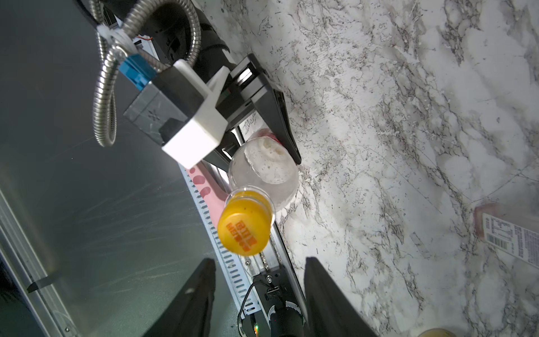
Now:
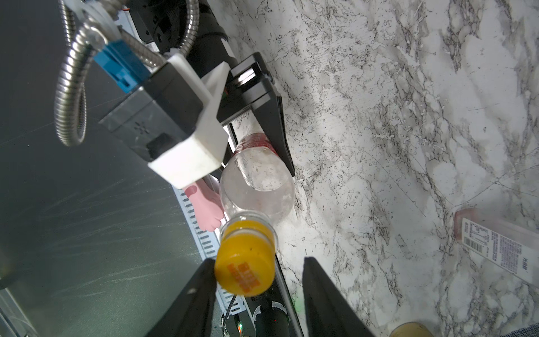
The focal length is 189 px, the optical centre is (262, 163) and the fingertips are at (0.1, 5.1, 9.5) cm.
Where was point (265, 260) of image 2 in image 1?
[259, 219]
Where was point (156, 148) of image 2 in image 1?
[166, 132]
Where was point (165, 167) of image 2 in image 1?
[174, 148]
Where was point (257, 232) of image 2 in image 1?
[255, 199]
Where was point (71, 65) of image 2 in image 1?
[103, 77]
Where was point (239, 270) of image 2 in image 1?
[237, 228]
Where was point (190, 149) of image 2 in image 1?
[192, 130]
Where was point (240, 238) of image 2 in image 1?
[238, 201]
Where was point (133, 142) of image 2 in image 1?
[148, 128]
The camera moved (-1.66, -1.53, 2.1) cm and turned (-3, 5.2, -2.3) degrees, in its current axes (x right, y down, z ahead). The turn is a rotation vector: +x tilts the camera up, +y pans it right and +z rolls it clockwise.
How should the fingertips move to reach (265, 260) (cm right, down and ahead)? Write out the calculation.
In image 1: (259, 219)
Lens distortion: small
Without the rotation = (259, 219) rotated by (3, -5.2, 2.3) degrees = (240, 208)
Shift in y = 208 − 260 = -52 px
Pixels from centre = 208 − 163 = 45 px
Depth = (focal length × move down − pixels from centre × move ahead) / shift = (189 × (-1.53) − 45 × 2.1) / (-52) = (-289.17 − 94.5) / (-52) = -383.67 / (-52) = 7.4 cm
Right of the camera ≈ 0.1 cm
Down from the camera ≈ 3.6 cm
From the fingertips = (right, down, depth) − fingertips = (0.1, 3.6, 7.4) − (0.1, 5.1, 9.5) = (0.0, -1.5, -2.1) cm
Is that point where the fingertips would close? no
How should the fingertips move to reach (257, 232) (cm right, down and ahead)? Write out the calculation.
In image 1: (255, 199)
Lens distortion: small
Without the rotation = (255, 199) rotated by (3, -5.2, 2.3) degrees = (237, 188)
Shift in y = 188 − 232 = -44 px
Pixels from centre = 188 − 163 = 25 px
Depth = (focal length × move down − pixels from centre × move ahead) / shift = (189 × (-1.53) − 25 × 2.1) / (-44) = (-289.17 − 52.5) / (-44) = -341.67 / (-44) = 7.8 cm
Right of the camera ≈ -0.2 cm
Down from the camera ≈ 2.6 cm
From the fingertips = (right, down, depth) − fingertips = (-0.2, 2.6, 7.8) − (0.1, 5.1, 9.5) = (-0.3, -2.5, -1.7) cm
Is that point where the fingertips would close? no
